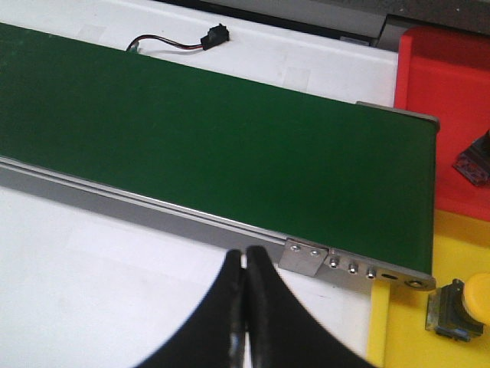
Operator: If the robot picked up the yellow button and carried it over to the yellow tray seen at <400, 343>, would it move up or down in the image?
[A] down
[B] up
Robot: [A] down
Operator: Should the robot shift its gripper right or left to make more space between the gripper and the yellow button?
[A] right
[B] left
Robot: [B] left
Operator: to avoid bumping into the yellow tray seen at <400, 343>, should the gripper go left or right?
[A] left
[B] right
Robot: [A] left
